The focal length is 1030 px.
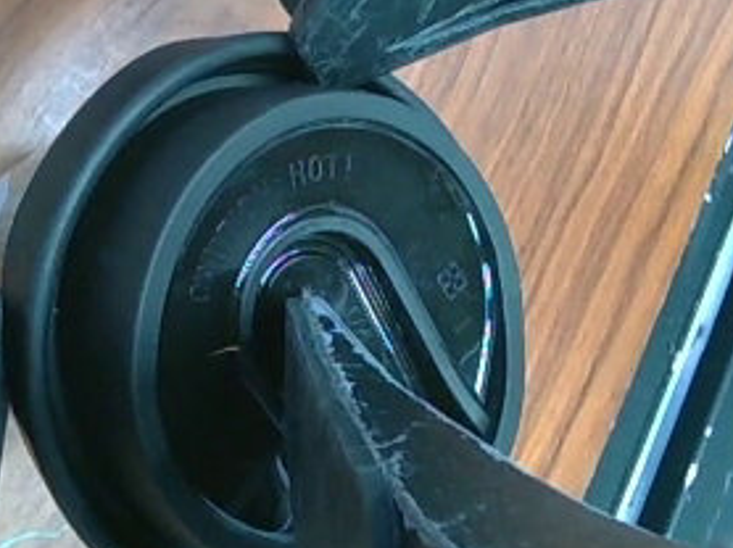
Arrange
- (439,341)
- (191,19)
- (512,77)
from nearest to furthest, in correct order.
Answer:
1. (439,341)
2. (191,19)
3. (512,77)

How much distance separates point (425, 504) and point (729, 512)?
32.6 cm

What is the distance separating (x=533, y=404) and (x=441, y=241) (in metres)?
0.171

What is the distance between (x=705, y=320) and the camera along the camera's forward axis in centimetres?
37.9

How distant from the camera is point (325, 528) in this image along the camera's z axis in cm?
10.0

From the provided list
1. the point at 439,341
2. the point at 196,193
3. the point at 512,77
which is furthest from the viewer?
the point at 512,77

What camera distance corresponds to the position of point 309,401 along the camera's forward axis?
4.39 inches

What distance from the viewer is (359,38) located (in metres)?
0.148

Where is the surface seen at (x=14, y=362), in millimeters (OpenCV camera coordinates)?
(-46, 12, 131)

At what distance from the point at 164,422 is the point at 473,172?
66mm

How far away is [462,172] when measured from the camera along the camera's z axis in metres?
0.167

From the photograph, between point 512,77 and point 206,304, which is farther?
point 512,77

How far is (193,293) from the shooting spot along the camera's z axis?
13.5 centimetres

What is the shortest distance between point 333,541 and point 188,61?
72mm

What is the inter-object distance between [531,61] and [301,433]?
22.8 cm

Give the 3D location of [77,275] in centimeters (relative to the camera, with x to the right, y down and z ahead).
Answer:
(-3.8, 0.0, 13.2)

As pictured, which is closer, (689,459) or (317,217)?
(317,217)

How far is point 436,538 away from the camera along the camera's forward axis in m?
0.072

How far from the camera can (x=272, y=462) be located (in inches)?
5.79

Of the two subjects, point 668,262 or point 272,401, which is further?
point 668,262

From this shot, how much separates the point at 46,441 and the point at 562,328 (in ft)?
0.741

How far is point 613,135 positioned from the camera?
0.343 metres

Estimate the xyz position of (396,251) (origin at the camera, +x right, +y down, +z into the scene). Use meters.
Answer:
(0.004, -0.004, 0.159)
